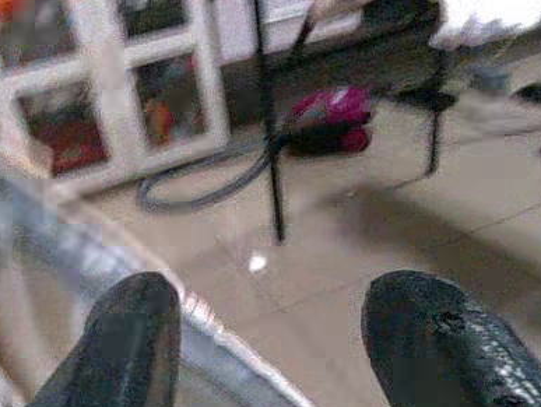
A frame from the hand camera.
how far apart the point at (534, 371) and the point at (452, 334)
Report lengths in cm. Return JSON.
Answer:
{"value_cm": 1.0}
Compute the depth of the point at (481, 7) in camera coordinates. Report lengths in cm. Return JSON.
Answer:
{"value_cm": 65.9}
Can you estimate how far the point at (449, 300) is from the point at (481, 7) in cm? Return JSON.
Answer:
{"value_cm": 65.4}
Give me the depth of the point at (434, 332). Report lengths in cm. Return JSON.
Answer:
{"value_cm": 7.6}
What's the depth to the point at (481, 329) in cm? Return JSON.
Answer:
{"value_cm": 7.3}
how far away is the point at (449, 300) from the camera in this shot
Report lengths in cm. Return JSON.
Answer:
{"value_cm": 8.3}
